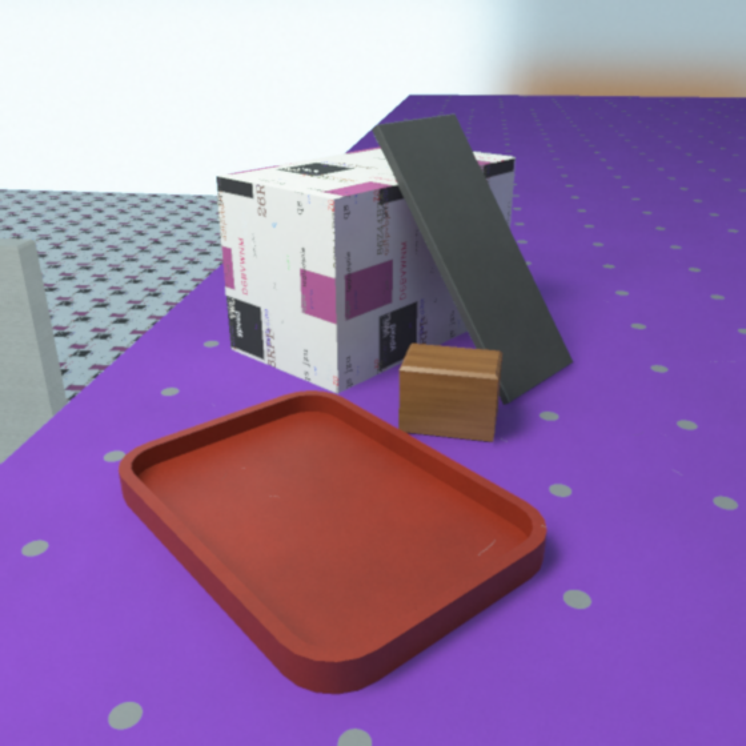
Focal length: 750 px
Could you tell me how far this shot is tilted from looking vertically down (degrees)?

65

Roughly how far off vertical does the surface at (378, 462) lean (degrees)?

90

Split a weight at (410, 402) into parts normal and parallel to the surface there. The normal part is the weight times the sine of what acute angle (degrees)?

0

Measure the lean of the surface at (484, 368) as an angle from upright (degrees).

88

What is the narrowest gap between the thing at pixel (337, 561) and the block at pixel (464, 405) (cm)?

0.9

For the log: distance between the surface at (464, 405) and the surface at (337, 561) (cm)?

8.5

